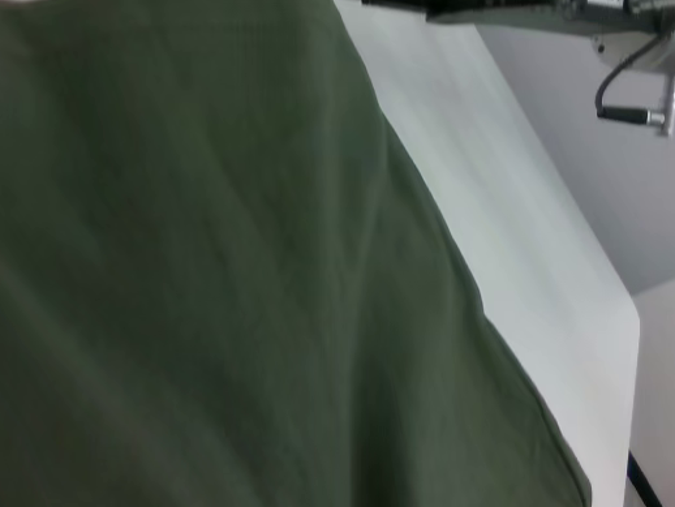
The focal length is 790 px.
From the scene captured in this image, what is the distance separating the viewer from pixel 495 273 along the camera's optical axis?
18.82 inches

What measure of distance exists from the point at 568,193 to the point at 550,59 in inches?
5.57

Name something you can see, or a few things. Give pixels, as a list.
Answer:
- shirt [150, 301]

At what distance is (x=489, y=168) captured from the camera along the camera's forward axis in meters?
0.574

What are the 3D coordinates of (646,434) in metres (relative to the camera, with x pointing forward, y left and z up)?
(2.705, -1.020, -0.600)

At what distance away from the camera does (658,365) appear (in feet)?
8.474

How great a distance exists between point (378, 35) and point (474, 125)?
12.5cm

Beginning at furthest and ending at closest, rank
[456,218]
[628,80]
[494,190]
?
[628,80], [494,190], [456,218]

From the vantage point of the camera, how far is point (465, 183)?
1.682ft

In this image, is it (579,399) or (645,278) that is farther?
(645,278)

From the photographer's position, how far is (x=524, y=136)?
713 mm

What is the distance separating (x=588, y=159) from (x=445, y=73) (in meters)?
0.253

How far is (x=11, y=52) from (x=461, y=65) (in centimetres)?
48.5

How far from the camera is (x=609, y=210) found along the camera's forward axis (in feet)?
2.590

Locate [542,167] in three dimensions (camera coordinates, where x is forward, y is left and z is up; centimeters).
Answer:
(71.1, -18.0, 7.6)

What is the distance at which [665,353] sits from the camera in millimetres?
2560

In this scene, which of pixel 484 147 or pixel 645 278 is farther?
pixel 645 278

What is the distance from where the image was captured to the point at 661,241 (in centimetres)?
78.6
